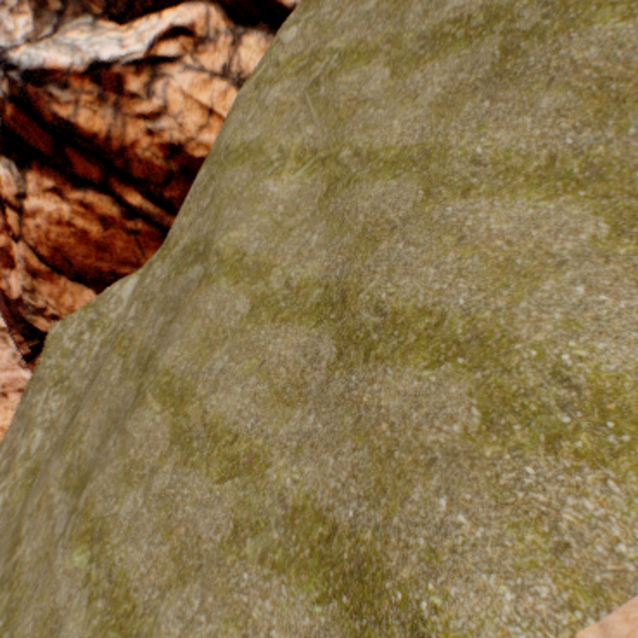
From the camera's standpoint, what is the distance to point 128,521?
1046 cm

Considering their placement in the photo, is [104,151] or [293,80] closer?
[293,80]

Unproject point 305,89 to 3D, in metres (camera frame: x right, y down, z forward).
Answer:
(-0.34, -6.20, 15.09)

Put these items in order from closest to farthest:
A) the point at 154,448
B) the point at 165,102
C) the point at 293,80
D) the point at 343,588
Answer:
the point at 343,588, the point at 154,448, the point at 293,80, the point at 165,102

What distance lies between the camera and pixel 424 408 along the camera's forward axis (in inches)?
268

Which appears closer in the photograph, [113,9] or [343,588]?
[343,588]

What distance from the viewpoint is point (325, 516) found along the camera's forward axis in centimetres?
714

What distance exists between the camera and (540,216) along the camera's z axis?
7.63m

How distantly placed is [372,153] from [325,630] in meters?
8.63

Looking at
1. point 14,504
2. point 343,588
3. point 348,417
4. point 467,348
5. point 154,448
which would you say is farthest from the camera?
point 14,504

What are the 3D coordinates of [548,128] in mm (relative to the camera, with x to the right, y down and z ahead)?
(3542, -2909, 8390)

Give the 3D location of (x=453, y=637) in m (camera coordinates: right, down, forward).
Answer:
(1.27, 2.97, 5.05)

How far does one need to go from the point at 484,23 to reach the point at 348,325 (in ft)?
21.9

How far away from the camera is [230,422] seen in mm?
9861

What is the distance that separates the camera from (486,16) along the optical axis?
1074 cm

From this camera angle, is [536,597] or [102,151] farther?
[102,151]

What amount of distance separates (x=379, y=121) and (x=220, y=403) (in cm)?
670

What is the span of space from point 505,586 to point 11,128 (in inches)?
985

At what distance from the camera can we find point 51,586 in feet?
37.9

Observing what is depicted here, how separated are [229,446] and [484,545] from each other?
5.23 m

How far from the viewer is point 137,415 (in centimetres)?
1247

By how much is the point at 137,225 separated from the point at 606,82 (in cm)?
2018

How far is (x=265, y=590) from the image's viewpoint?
726 cm
